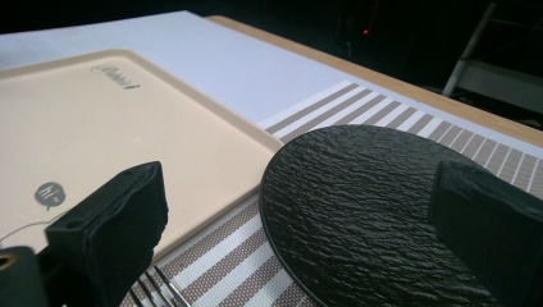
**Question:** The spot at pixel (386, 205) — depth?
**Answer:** I'd say 22.7 cm.

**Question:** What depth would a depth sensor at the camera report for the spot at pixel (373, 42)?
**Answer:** Approximately 174.4 cm.

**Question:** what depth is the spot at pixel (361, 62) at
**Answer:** It's about 183.8 cm away.

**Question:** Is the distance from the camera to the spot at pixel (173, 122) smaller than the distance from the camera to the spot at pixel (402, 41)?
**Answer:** Yes

